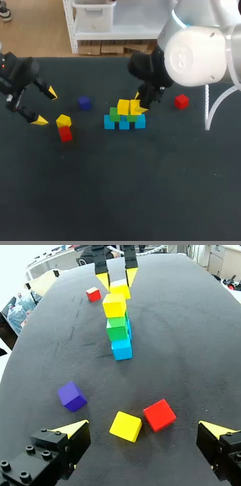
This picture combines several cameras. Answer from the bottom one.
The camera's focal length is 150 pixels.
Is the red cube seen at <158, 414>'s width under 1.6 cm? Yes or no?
no
